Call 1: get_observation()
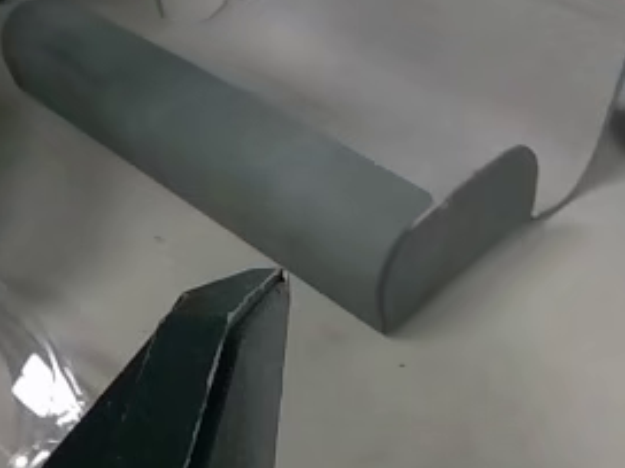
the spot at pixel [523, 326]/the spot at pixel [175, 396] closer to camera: the spot at pixel [175, 396]
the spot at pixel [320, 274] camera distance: 175 mm
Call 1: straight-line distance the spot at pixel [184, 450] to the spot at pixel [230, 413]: 7 mm
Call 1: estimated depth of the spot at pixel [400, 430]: 152 mm
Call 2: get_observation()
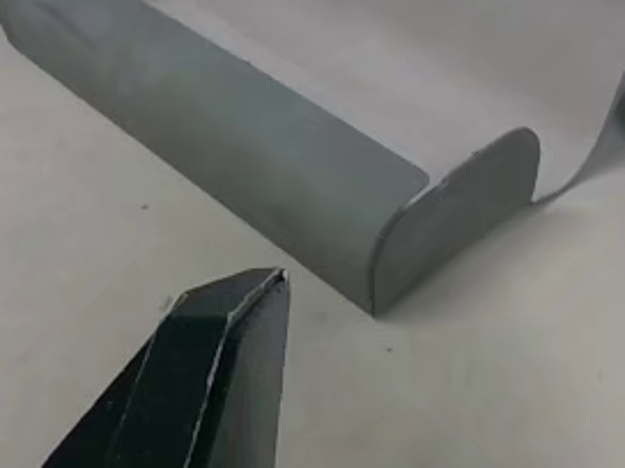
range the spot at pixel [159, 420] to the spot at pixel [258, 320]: 17 mm
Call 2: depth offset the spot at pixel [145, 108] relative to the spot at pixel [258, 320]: 112 mm
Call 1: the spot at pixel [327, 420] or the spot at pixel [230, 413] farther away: the spot at pixel [327, 420]
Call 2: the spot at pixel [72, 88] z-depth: 217 mm
